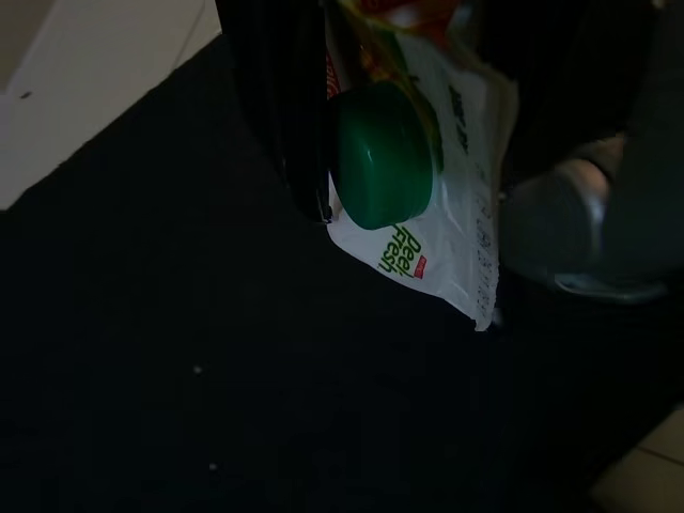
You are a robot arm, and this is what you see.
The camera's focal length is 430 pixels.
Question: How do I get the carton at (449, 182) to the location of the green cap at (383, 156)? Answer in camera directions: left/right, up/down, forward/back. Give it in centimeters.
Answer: left 1.2, then up 0.4, then back 0.2

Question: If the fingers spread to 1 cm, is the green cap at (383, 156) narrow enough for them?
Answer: Nope

